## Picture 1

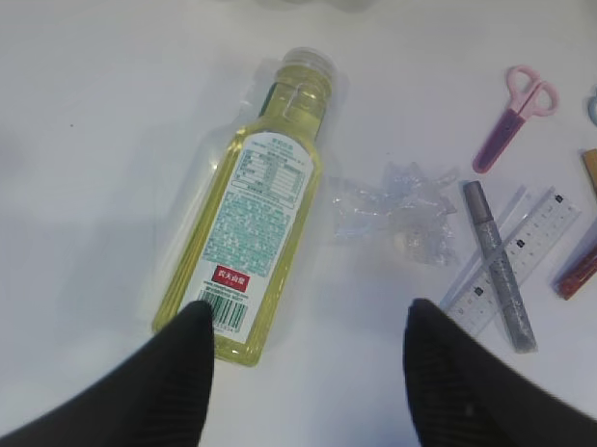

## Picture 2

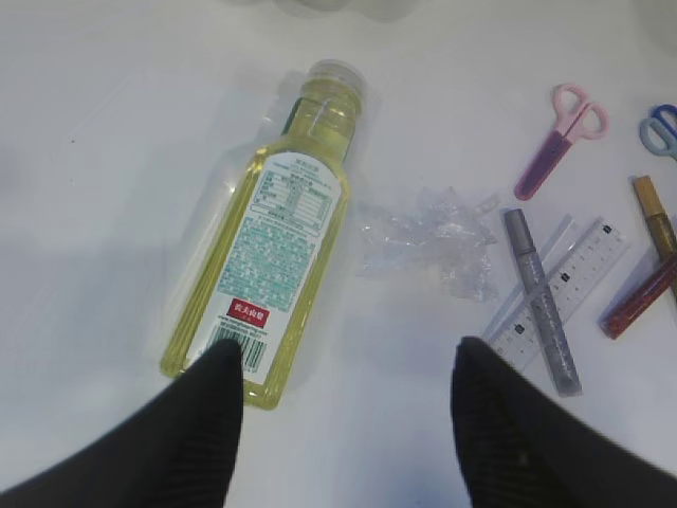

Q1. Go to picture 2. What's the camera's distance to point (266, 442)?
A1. 28.8 centimeters

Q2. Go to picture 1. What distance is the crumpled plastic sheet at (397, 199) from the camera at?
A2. 35.5 centimeters

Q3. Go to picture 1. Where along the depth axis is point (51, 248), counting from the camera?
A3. 28.6 centimeters

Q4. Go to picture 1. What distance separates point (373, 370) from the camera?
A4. 31.7 centimeters

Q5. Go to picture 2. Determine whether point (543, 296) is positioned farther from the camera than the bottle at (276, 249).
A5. yes

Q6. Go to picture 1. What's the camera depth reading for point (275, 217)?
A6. 26.1 centimeters

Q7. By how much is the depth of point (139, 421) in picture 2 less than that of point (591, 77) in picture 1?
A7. 35.9 centimeters

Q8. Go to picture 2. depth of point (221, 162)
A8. 32.7 centimeters

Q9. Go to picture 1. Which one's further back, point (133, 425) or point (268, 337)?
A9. point (268, 337)

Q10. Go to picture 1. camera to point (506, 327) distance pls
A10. 34.8 centimeters

